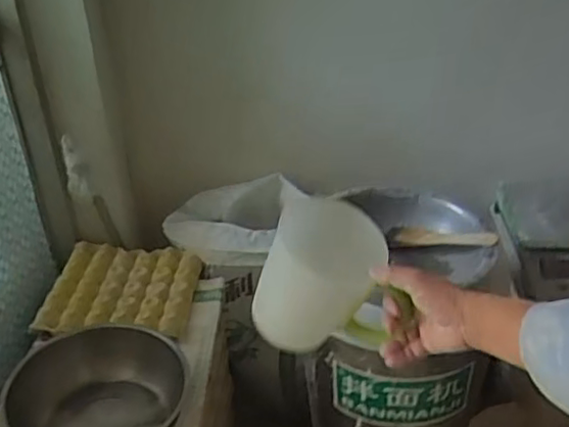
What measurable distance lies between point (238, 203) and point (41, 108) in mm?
485

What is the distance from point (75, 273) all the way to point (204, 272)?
0.885 ft

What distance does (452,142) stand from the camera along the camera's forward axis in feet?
4.95

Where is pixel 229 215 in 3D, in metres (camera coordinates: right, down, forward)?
(-0.133, 0.004, 1.555)

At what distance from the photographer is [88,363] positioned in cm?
106.1

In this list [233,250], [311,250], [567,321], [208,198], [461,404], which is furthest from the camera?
[208,198]

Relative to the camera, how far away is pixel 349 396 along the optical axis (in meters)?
1.10

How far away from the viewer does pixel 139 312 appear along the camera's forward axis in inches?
47.97

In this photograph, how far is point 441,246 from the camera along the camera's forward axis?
112.8 centimetres

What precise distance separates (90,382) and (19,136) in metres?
0.55

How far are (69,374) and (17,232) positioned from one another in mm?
402

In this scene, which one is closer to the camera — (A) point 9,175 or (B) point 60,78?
(A) point 9,175

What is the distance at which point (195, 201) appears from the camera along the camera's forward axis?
1.48 m

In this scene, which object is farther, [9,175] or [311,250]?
[9,175]

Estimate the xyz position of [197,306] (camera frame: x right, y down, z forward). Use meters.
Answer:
(-0.172, 0.184, 1.275)

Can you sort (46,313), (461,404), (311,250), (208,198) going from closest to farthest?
(311,250)
(461,404)
(46,313)
(208,198)

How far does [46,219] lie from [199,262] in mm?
377

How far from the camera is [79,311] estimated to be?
1.21m

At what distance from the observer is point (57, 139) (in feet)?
4.52

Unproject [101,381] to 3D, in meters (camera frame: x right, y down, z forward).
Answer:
(-0.305, 0.280, 1.064)

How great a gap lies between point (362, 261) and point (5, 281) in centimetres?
83.8

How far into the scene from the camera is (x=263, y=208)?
1573 millimetres

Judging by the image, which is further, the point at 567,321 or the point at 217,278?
the point at 217,278
